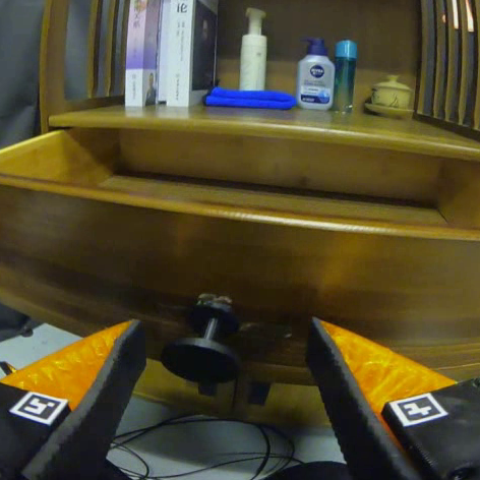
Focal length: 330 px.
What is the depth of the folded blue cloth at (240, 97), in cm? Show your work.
True size ≈ 13.5 cm
Endpoints: (205, 96), (295, 101)
Size in pixels = √((295 - 205)² + (101 - 96)²) = 90 px
Depth = focal length · true size / size in pixels = 330 · 13.5 / 90 = 49.5 cm
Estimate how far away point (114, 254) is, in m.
0.153
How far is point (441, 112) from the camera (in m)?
0.452
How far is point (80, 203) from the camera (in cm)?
14.5
